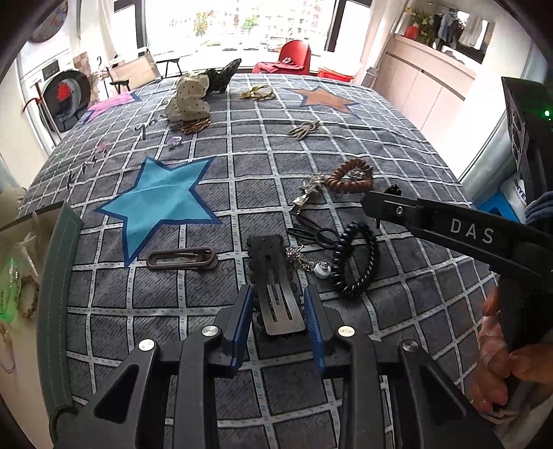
### Estimate depth: the black scalloped hair clip at (274, 276). No need to be exact.
approx. 0.14 m

### What is the depth value of the blue star at (162, 197)? No need to be exact.
approx. 0.17 m

### Which is at a greater distance from the camera, the white bead at (321, 271) or the bed at (259, 183)?
the bed

### Which is further off, pixel (259, 177) or the brown snap clip at (181, 258)?
pixel (259, 177)

### The blue star at (162, 197) and the white bead at (321, 271): distance? No need to be exact.
approx. 0.15 m

### In the actual world, the black scalloped hair clip at (274, 276) is how far from the bed at (259, 183)? No need to be exact.
approx. 0.09 m

